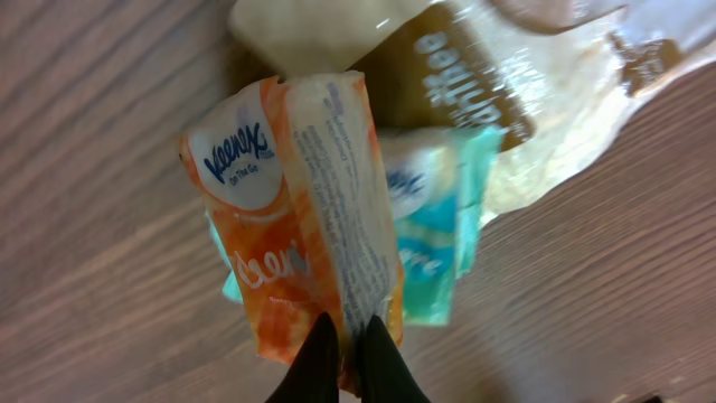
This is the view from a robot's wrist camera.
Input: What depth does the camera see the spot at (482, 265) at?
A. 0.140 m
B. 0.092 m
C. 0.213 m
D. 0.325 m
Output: C
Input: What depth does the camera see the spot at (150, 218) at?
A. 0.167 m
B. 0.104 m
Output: A
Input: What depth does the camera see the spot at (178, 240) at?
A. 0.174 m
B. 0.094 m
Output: A
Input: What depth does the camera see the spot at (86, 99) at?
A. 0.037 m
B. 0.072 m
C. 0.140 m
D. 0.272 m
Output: C
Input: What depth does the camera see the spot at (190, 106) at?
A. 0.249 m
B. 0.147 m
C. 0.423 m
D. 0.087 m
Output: B
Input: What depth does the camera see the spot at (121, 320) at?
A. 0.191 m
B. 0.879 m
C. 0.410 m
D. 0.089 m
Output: A
